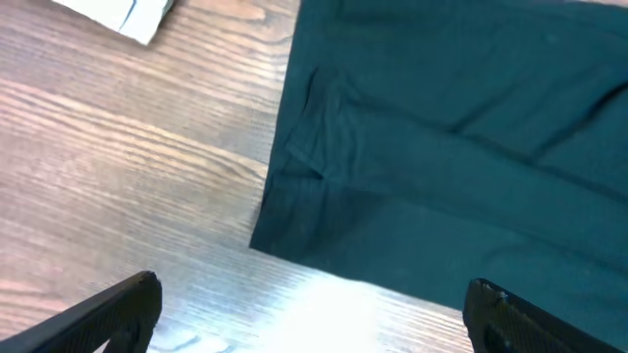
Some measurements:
lateral delta fingertips to the black garment at <447, 180>
Answer in mm. Roughly is fine. Probably 118 mm right.
Along the tool's pointing axis, how far past the tip is the black garment at <447, 180>, in mm? Roughly is fine. I'd say 182 mm.
